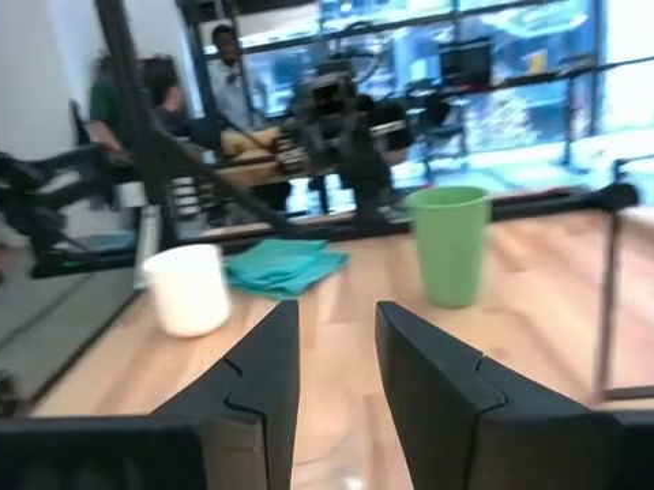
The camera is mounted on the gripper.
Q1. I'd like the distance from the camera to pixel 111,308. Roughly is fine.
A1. 64 centimeters

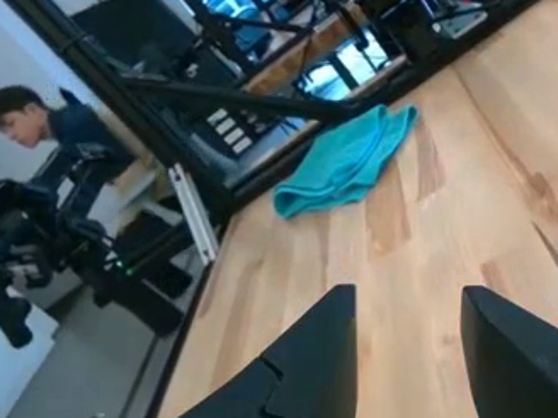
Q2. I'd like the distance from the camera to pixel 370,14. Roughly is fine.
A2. 68 centimeters

